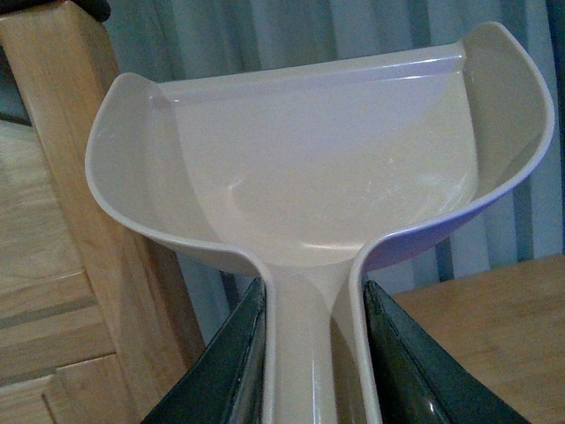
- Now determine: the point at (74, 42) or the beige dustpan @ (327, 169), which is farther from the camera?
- Looks like the point at (74, 42).
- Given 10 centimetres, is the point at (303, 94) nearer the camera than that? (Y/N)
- N.
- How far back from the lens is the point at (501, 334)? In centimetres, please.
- Roughly 57.3 centimetres from the viewpoint.
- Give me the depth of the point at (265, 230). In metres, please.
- That's 0.184 metres.
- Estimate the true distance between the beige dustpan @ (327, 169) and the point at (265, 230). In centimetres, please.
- approx 4.9 centimetres
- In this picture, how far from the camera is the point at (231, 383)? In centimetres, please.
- The camera is 6.4 centimetres from the point at (231, 383).
